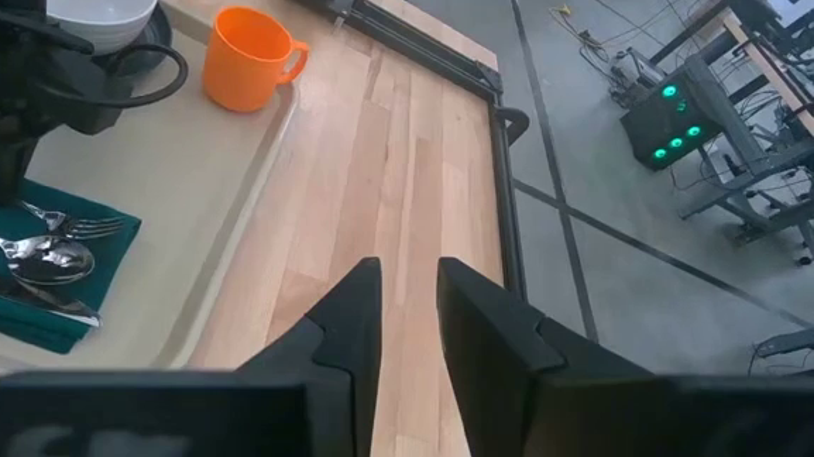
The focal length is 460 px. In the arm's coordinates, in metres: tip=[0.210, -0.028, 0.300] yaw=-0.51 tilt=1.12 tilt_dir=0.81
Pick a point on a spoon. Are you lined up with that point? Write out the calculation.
Spoon: pixel (50, 261)
Where the gripper would land if lowered straight down: below the image
Offset right in the image ≈ -0.130 m
Offset up in the image ≈ 0.139 m
Image right, in the arm's axes = (cos(yaw), sin(yaw)) = (cos(-0.51), sin(-0.51)) = (0.873, -0.488)
Image up, in the arm's axes = (-sin(yaw), cos(yaw)) = (0.488, 0.873)
Move = offset right * image right + offset up * image up = -0.130 * (0.873, -0.488) + 0.139 * (0.488, 0.873) = (-0.046, 0.185) m
New position = tip + move = (0.210, -0.028) + (-0.046, 0.185) = (0.164, 0.157) m
Length of the move = sqrt((-0.046)^2 + 0.185^2) = 0.191 m
Lined up (within 0.02 m)? 0.191 >= 0.02, so no
